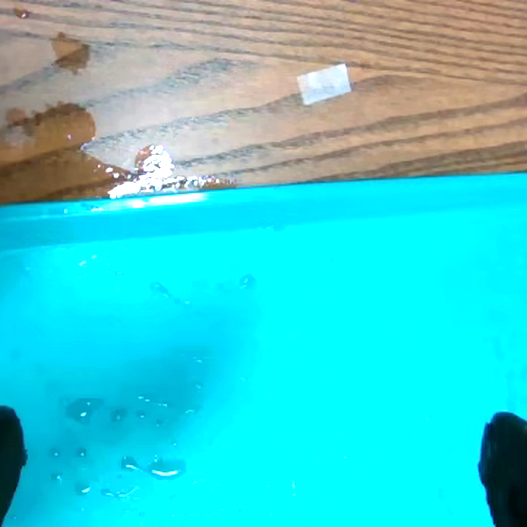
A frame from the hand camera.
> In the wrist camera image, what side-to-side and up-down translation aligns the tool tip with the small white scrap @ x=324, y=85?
3.1 cm to the right, then 5.2 cm up.
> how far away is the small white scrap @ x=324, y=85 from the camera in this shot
~20.5 cm.
